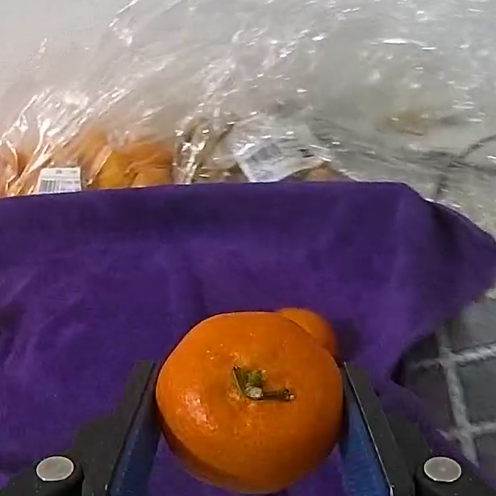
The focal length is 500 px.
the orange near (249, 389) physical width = 1.5 inches.
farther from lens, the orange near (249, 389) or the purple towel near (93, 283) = The purple towel.
